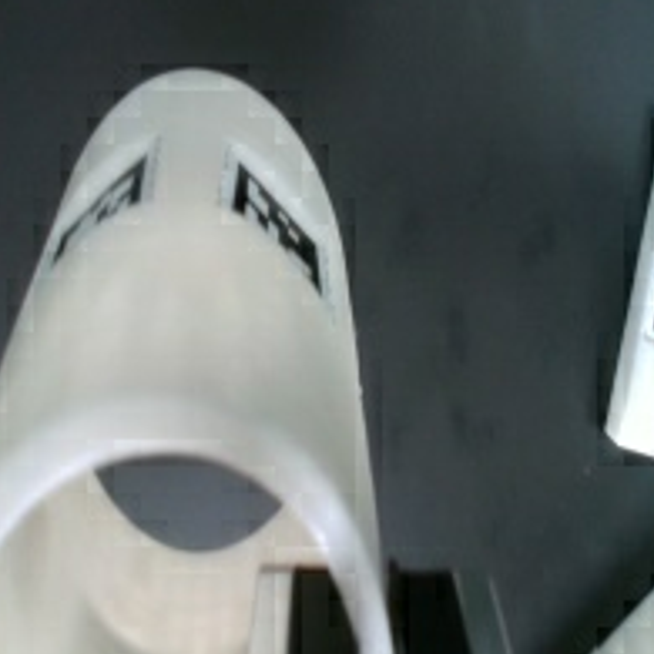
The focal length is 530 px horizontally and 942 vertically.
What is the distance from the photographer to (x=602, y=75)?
8.96 inches

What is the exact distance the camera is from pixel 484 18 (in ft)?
0.72

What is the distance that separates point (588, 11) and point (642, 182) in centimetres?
5.1

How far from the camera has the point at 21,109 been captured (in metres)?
0.21

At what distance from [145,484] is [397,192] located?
0.13 meters

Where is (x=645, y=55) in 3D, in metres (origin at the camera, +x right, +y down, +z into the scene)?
(0.138, -0.066, 0.228)

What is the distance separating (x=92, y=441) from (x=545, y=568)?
22.8 cm

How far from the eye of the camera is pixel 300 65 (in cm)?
21.6

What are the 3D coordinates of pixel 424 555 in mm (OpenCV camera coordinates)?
(47, 62, 254)

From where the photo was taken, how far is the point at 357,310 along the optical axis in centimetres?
23.3

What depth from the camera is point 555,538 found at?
0.848ft

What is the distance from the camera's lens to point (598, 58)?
0.23 metres

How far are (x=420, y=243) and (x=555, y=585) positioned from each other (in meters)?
0.12

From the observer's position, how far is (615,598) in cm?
26.6

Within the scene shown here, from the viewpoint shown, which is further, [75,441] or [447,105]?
[447,105]

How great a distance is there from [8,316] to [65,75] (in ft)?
0.20

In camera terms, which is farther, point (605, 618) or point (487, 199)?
point (605, 618)

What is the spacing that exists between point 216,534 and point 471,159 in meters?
0.15

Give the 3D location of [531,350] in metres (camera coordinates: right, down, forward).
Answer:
(0.094, 0.006, 0.243)

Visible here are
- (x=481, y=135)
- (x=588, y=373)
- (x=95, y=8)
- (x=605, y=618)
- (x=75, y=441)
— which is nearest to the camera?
(x=75, y=441)

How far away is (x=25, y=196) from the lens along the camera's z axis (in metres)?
0.21

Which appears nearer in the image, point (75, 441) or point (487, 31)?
point (75, 441)

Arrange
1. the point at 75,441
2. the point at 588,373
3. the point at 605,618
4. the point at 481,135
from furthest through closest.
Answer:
the point at 605,618
the point at 588,373
the point at 481,135
the point at 75,441
